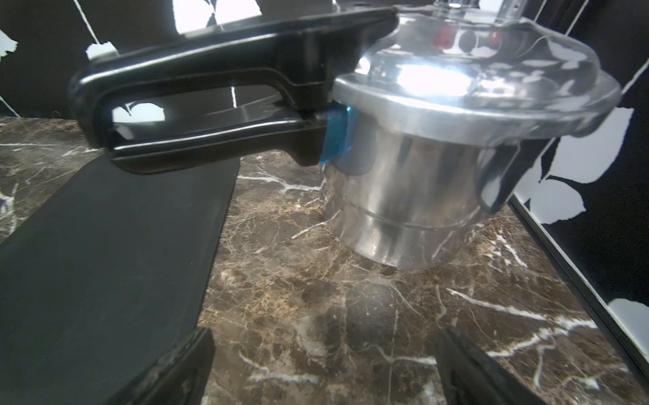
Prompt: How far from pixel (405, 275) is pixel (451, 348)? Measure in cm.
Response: 11.0

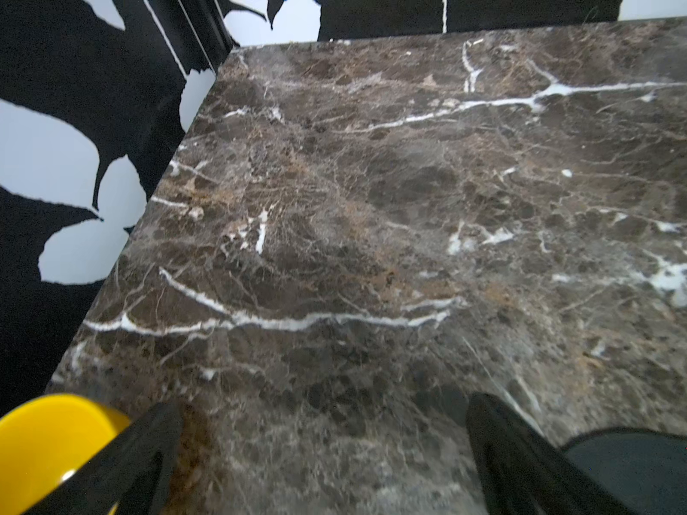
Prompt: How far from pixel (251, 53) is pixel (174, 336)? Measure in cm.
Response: 33.7

